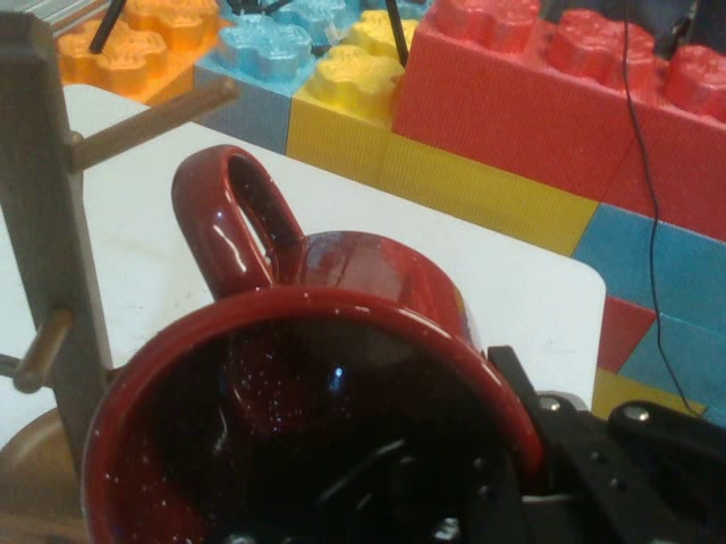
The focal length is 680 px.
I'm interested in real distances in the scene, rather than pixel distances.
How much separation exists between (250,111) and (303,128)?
8.2 cm

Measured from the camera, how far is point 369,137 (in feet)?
3.127

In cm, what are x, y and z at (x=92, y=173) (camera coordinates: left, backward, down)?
(24.7, -62.9, -8.9)

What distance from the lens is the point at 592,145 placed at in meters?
0.863

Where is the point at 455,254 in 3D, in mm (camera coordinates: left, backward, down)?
(-85, -639, -15)

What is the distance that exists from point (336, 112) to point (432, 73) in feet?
0.499

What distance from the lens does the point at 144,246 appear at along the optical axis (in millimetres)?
578

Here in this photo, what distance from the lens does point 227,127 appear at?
1.021m

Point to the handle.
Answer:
(233, 221)

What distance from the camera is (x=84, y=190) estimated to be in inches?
24.09

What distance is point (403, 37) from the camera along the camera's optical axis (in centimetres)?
101.8

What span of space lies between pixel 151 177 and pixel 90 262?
402mm

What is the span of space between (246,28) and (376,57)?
0.619 feet

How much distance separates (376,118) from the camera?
0.951 metres

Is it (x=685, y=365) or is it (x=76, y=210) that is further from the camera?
(x=685, y=365)

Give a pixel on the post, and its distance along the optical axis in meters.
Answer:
(51, 215), 0.231 meters

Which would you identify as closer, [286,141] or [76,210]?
[76,210]

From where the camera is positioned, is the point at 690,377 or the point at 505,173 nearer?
the point at 505,173

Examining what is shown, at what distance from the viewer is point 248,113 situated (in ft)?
3.253
